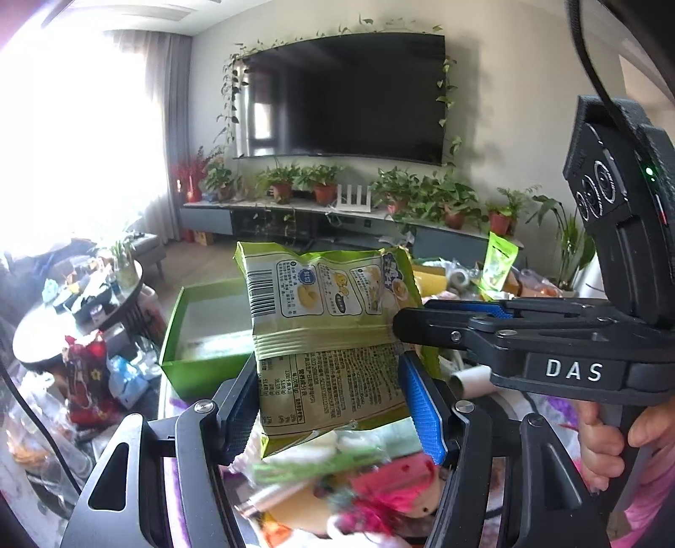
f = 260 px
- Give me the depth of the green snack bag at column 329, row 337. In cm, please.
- It's about 10.8 cm away.
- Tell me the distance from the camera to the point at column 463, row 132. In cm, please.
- Approximately 126.9 cm.
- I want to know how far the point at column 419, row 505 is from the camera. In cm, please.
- I'd say 18.5 cm.
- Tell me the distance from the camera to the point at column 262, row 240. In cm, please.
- 192.2 cm or so.
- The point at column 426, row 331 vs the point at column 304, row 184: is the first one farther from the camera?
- No
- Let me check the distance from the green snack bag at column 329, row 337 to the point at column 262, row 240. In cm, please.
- It's about 193.8 cm.
